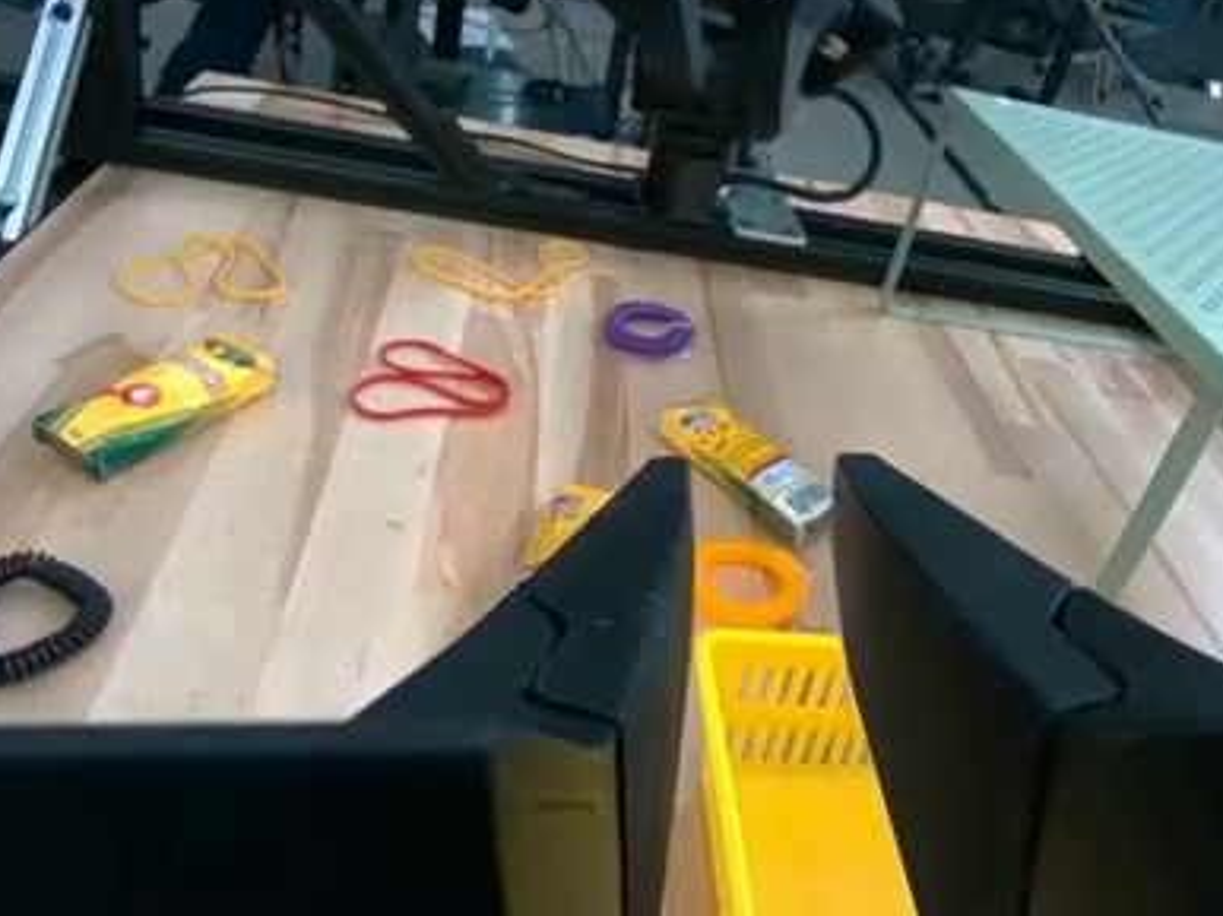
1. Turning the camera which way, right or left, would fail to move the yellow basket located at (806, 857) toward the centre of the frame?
Left.
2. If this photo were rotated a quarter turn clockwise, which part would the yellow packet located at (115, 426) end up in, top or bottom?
Top.
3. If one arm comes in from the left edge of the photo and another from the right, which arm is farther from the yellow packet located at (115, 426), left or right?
Right.
